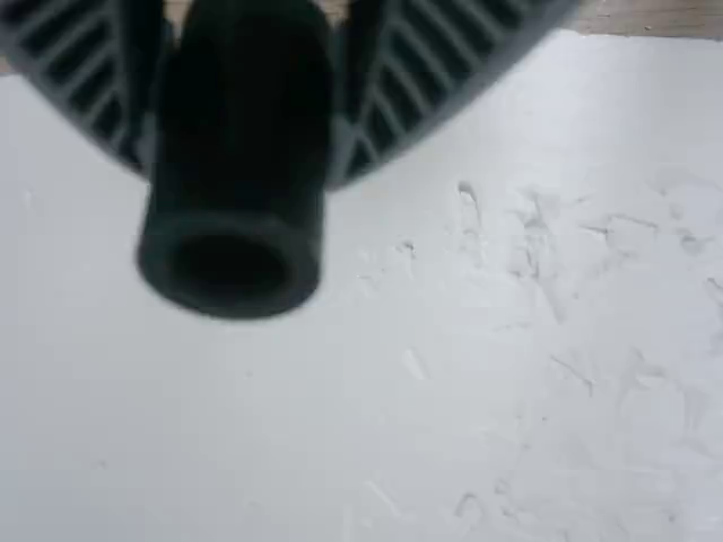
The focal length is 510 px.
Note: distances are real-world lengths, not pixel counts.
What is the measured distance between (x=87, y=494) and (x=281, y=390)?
0.117 metres

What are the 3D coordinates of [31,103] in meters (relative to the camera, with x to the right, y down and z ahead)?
(-0.172, -0.085, 0.256)

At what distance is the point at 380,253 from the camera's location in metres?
0.263

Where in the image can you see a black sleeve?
[232,158]

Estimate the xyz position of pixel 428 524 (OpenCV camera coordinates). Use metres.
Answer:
(0.030, 0.135, 0.272)

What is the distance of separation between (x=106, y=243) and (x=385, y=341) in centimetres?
15.2

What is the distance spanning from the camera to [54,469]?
269mm

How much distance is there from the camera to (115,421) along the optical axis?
0.880 ft

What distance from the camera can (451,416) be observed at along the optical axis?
0.269 m

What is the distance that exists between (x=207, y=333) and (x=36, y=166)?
0.394 ft

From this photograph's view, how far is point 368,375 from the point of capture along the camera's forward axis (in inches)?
10.56

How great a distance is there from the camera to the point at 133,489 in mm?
271

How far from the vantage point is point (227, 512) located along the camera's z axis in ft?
0.892

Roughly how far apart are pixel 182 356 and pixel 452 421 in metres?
0.146

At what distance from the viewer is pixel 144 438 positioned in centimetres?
26.9
